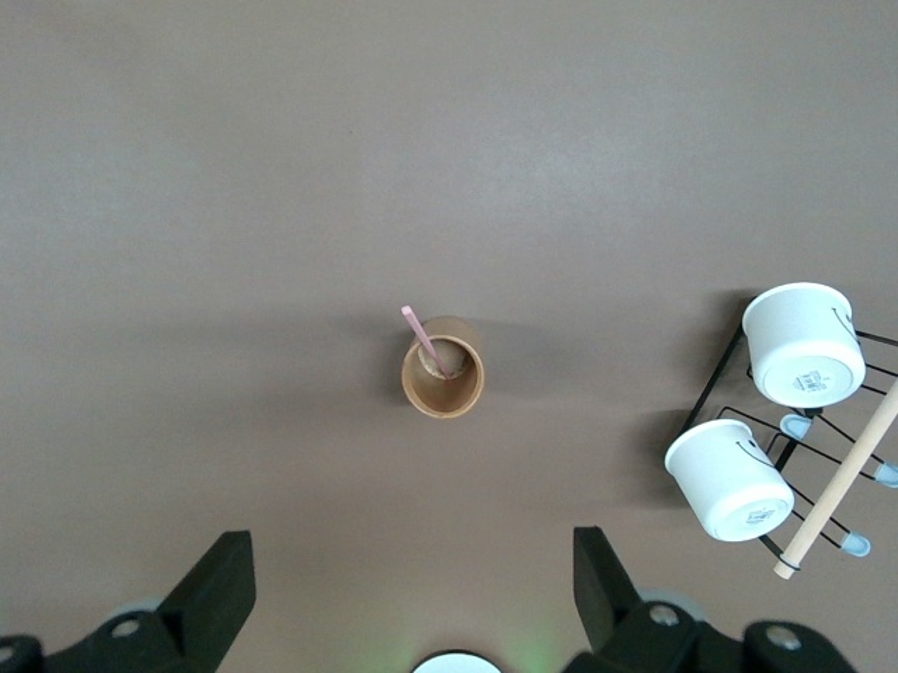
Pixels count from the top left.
Determine the axial distance between the fingertips and the chopstick @ (425, 341).
360 millimetres
In the hand cam, gripper up or down to aim squarely at the chopstick @ (425, 341)?
Up
How far left or right of the fingertips is the brown tube @ (439, 380)?
Right by 1 millimetre
Tell me the along-axis distance from the gripper's tips to the brown tube @ (439, 380).
446 millimetres
